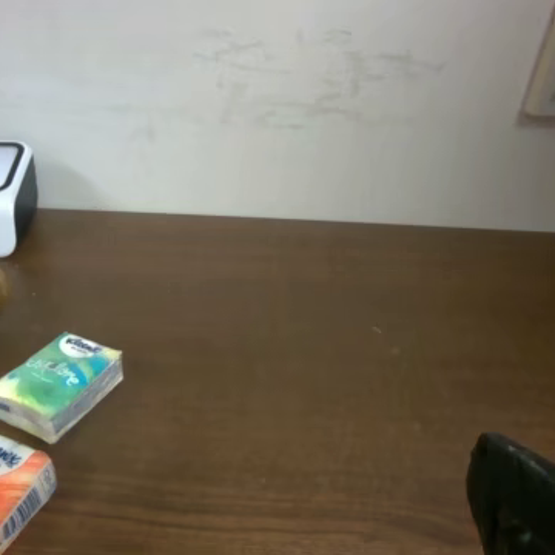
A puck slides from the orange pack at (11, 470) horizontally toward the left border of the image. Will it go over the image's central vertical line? no
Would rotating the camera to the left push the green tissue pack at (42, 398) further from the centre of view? no
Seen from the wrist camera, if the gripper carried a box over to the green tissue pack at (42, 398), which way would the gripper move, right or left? left
